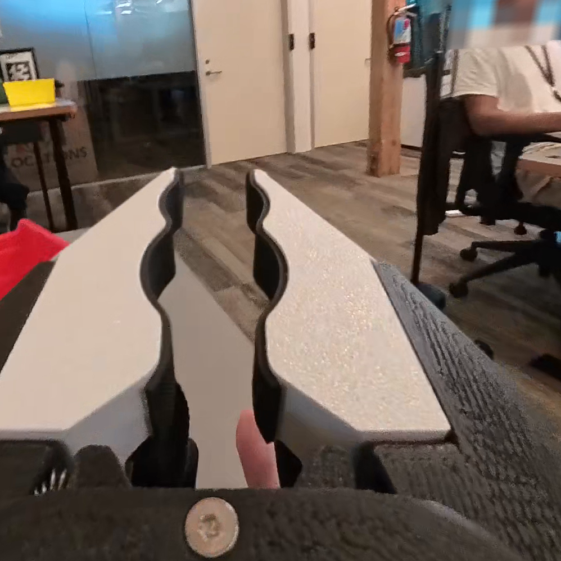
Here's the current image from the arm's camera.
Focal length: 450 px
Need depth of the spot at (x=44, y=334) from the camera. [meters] 0.076 m
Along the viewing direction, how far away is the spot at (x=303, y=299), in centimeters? 8.8 cm
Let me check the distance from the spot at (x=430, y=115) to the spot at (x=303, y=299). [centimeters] 184.4 cm
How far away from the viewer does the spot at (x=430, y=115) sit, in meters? 1.727 m
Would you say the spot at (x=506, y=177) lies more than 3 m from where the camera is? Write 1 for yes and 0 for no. 0
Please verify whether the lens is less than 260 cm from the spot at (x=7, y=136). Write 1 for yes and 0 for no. 1
